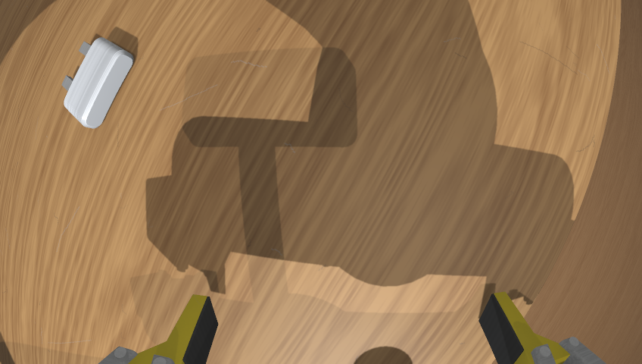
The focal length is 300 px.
### Left/right offset of the charger with respect to the end effector? Reply in plain English.
The off-center distance of the charger from the gripper centerline is 12.2 centimeters to the left.

### Forward gap along the gripper's pointing direction between gripper tips and the charger? Reply in plain English.
In the pointing direction, the distance still to close between the jaws and the charger is 4.6 centimeters.

### Homework: in the wrist camera image, how far above or below the gripper axis is the charger? Reply in plain English.
Aligning the fingers with the charger, as seen in the wrist camera, takes a vertical move of 8.8 centimeters up.

### Give the along-axis distance from the fingertip plane to point [428, 289]. Reply in plain English.
Moving straight along its axis, the tool tip reaches the level of point [428, 289] after 0.9 centimeters.

### which way to nudge the arm for point [428, 289], left or right
Reply in plain English.
To line up with point [428, 289], the gripper must shift right.

### I need to know which of point [320, 230] and point [282, 144] is closer to the gripper fingertips. Reply in plain English.
Between point [320, 230] and point [282, 144], my fingertips are closest to point [320, 230].

